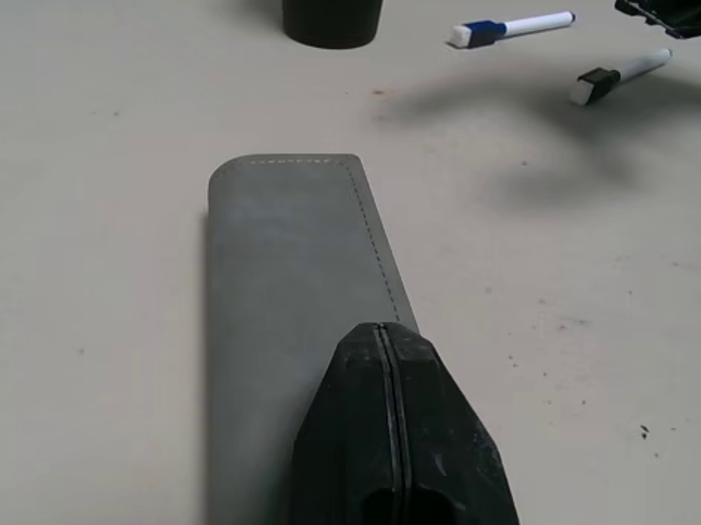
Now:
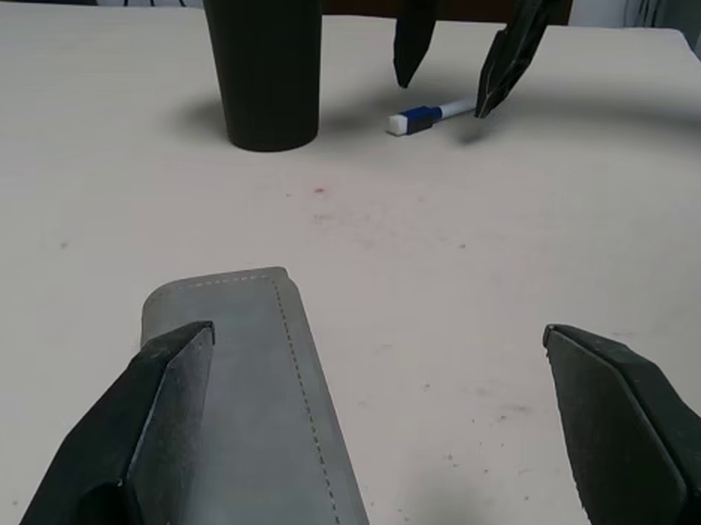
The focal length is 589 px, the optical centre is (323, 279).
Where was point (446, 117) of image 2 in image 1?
[510, 35]
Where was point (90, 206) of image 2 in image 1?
[141, 80]
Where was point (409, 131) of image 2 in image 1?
[471, 45]
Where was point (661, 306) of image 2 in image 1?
out of view
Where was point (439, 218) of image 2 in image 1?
[501, 134]
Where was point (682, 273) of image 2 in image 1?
out of view
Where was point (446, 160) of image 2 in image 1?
[509, 79]
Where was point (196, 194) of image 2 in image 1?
[251, 81]
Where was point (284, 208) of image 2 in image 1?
[343, 105]
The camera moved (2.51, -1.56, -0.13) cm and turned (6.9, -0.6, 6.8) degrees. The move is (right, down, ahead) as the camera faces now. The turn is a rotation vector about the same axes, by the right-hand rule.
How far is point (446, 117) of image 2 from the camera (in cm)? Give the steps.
Same point in image 1: (510, 35)
Lens distortion: small
Corrected for the turn = (510, 35) rotated by (-6.9, 0.6, -6.8) degrees = (484, 94)
Parallax in x = 484 - 446 = 38 px
Pixels from centre = 484 - 323 = 161 px
Depth = (focal length · move right - pixels from centre · move ahead) / parallax = (589 · 2.51 - 161 · (-0.13)) / 38 = (1478.39 - (-20.93)) / 38 = 1499.32 / 38 = 39.5 cm
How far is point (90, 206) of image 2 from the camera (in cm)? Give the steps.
Same point in image 1: (141, 80)
Lens distortion: small
Corrected for the turn = (141, 80) rotated by (-6.9, 0.6, -6.8) degrees = (136, 178)
Parallax in x = 136 - 90 = 46 px
Pixels from centre = 136 - 323 = -187 px
Depth = (focal length · move right - pixels from centre · move ahead) / parallax = (589 · 2.51 - (-187) · (-0.13)) / 46 = (1478.39 - 24.31) / 46 = 1454.08 / 46 = 31.6 cm
